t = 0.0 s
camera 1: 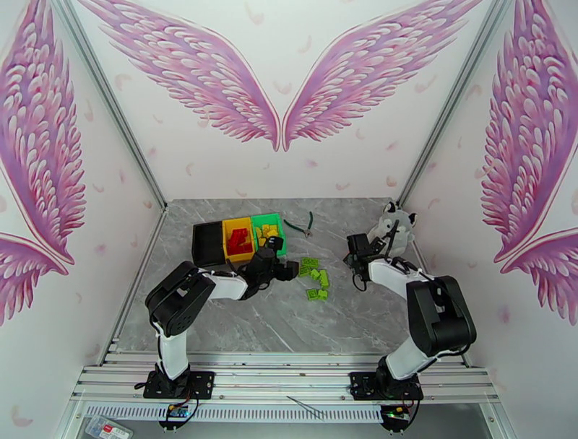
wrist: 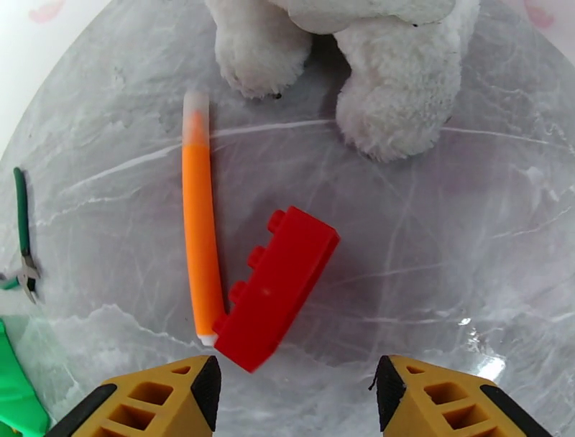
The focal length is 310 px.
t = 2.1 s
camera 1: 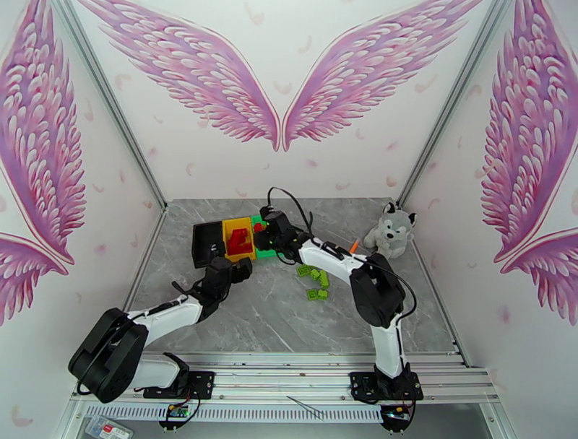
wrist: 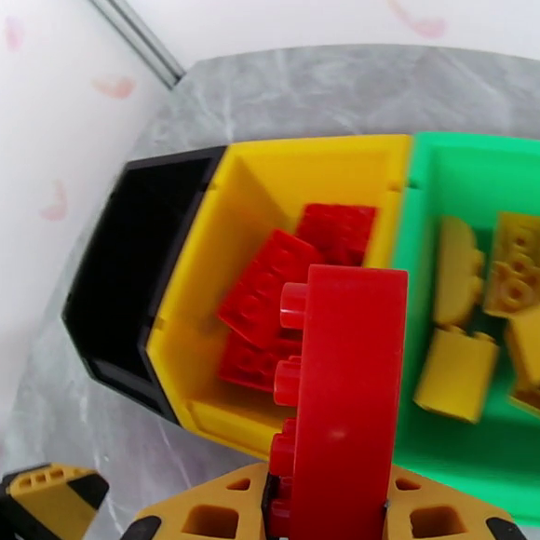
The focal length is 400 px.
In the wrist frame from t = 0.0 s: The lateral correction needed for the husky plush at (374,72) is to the right.
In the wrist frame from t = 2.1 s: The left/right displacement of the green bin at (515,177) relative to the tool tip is 10 centimeters to the right.
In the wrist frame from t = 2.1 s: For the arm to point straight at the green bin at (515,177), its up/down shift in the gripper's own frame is 5 centimeters up.
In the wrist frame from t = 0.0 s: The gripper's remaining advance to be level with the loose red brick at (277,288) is 3 centimeters.
